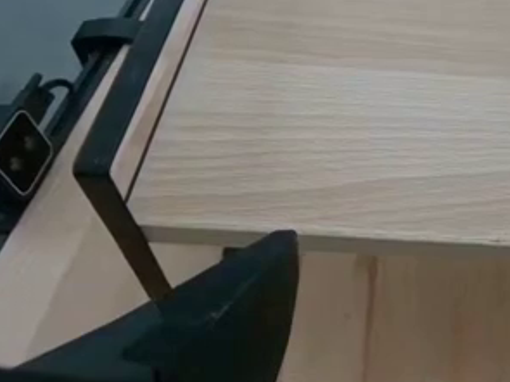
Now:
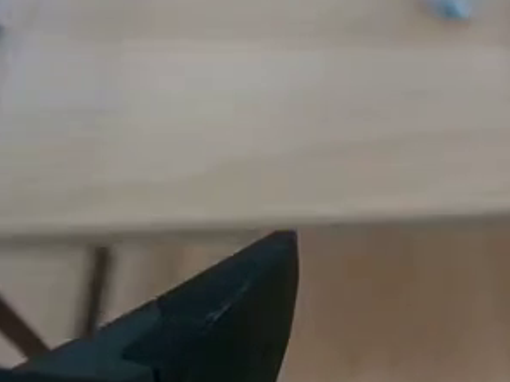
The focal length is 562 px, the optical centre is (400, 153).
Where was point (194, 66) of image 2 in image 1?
[340, 86]
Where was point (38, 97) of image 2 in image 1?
[206, 105]
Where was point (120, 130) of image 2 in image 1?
[274, 141]
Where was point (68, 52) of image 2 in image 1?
[231, 66]
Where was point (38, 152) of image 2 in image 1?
[205, 156]
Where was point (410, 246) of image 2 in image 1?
out of view
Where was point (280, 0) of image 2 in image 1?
[420, 27]
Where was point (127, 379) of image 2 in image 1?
on the gripper
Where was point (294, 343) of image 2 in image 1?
[399, 354]
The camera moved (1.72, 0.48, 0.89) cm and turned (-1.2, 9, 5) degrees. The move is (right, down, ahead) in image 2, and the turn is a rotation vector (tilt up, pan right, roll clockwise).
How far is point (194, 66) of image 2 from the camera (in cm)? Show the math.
Match in image 1: (340, 86)
Lens distortion: small
Without the rotation = (340, 86) rotated by (1.2, -9, -5) degrees = (242, 81)
Shift in x = 242 − 194 = 48 px
Pixels from centre = 242 − 400 = -158 px
Depth = (focal length × move right − pixels from centre × move ahead) / shift = (562 × 1.72 − (-158) × 0.89) / 48 = (966.64 − (-140.62)) / 48 = 1107.26 / 48 = 23.1 cm
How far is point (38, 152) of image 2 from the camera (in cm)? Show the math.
Match in image 1: (205, 156)
Lens distortion: small
Without the rotation = (205, 156) rotated by (1.2, -9, -5) degrees = (100, 166)
Shift in x = 100 − 38 = 62 px
Pixels from centre = 100 − 400 = -300 px
Depth = (focal length × move right − pixels from centre × move ahead) / shift = (562 × 1.72 − (-300) × 0.89) / 62 = (966.64 − (-267)) / 62 = 1233.64 / 62 = 19.9 cm
